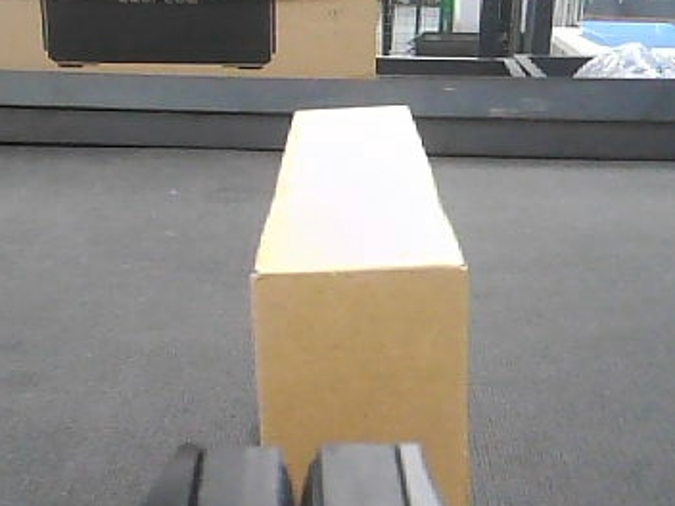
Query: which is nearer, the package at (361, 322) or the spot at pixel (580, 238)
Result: the package at (361, 322)
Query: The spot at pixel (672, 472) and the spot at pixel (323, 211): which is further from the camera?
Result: the spot at pixel (672, 472)
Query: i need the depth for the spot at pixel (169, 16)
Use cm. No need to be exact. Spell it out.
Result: ninety-nine centimetres
